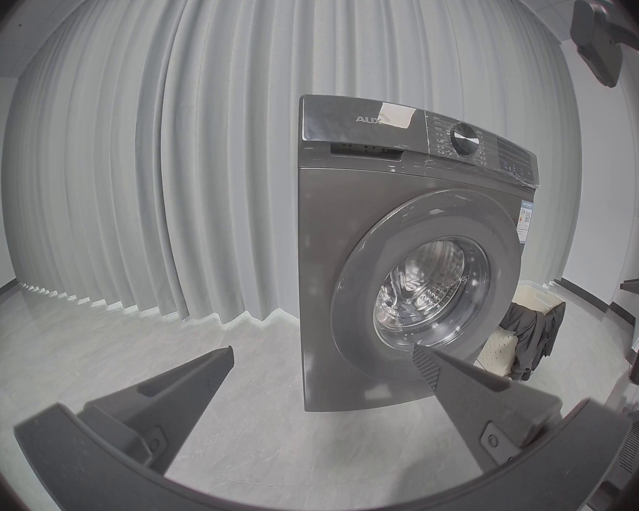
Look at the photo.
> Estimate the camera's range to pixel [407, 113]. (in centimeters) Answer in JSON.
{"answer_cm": 26.1}
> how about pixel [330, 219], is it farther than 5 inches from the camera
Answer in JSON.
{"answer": true}
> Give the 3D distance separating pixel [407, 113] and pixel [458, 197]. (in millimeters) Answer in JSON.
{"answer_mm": 170}
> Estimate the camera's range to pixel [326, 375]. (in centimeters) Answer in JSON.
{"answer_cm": 45.5}
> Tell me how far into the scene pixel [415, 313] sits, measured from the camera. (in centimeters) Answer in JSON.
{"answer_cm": 53.2}
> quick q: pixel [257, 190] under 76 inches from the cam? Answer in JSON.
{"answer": true}
